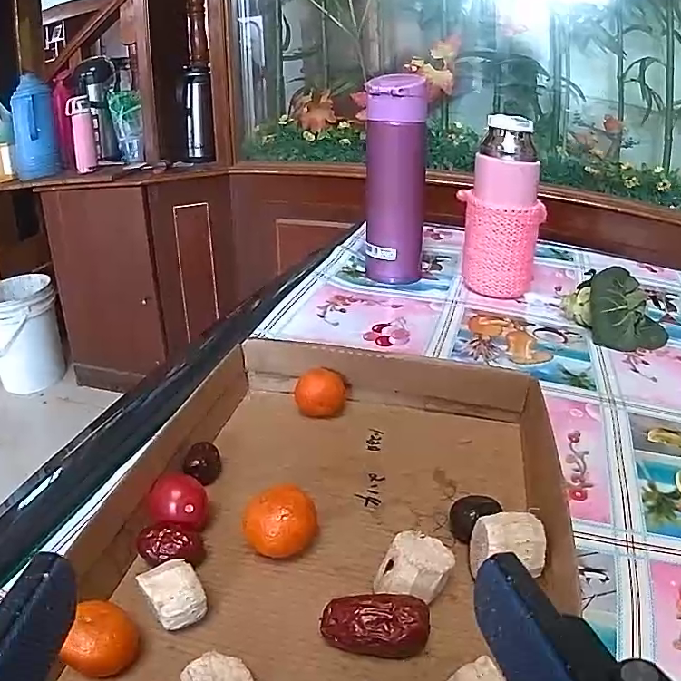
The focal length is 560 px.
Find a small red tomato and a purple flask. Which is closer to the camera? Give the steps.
Small red tomato: pixel (176, 498), depth ≈ 26.8 cm
Purple flask: pixel (397, 105), depth ≈ 48.1 cm
Compare the depths: 26.8 < 48.1
Answer: small red tomato
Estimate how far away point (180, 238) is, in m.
1.549
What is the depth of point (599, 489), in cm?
29.4
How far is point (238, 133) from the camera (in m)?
1.452
